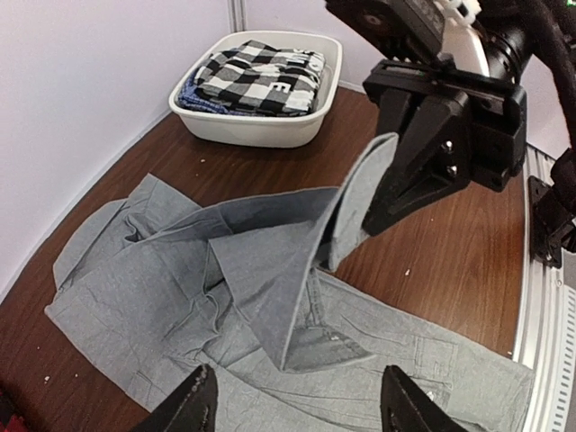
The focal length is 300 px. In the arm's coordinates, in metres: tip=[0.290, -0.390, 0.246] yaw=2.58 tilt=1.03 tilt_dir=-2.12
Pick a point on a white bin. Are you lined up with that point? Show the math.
White bin: at (276, 132)
Going straight down, the gripper lands at: (299, 400)
Gap right in the image: about -0.037 m
Gap up in the image: about 0.355 m
Image right, in the arm's axes = (cos(yaw), sin(yaw)) = (cos(2.58), sin(2.58)) = (-0.846, 0.533)
Image up, in the arm's axes = (-sin(yaw), cos(yaw)) = (-0.533, -0.846)
Move = gap right * image right + gap up * image up = -0.037 * (-0.846, 0.533) + 0.355 * (-0.533, -0.846) = (-0.158, -0.320) m
New position = tip + move = (0.290, -0.390) + (-0.158, -0.320) = (0.132, -0.710) m
Length of the move = sqrt((-0.158)^2 + (-0.320)^2) = 0.357 m
Lined up (within 0.02 m)? 0.357 >= 0.02, so no
